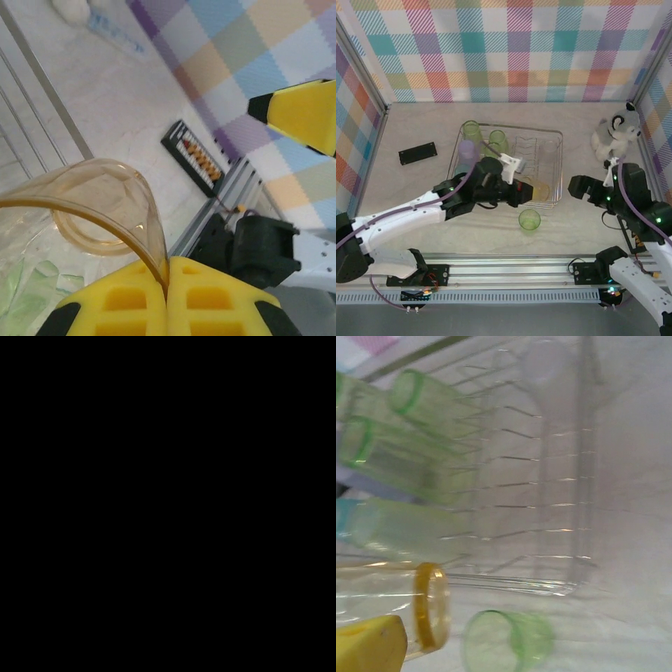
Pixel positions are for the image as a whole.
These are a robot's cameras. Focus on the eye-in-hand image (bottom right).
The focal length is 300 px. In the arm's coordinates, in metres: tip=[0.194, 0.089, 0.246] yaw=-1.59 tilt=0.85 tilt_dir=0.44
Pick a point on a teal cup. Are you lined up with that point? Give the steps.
Teal cup: pixel (354, 525)
Spot straight below the gripper: (657, 610)
Gap right in the picture ~ -0.297 m
Gap up in the picture ~ 0.093 m
Picture right, in the arm's axes = (cos(yaw), sin(yaw)) = (cos(-1.59), sin(-1.59)) = (-0.019, -1.000)
Picture up, in the arm's axes = (-sin(yaw), cos(yaw)) = (1.000, -0.019)
Move = gap right * picture right + gap up * picture up = -0.297 * (-0.019, -1.000) + 0.093 * (1.000, -0.019) = (0.099, 0.295) m
Goal = tip + move = (0.194, 0.089) + (0.099, 0.295) = (0.293, 0.384) m
Distance to move = sqrt(0.099**2 + 0.295**2) = 0.311 m
Lined up (within 0.02 m)? 0.311 >= 0.02, so no
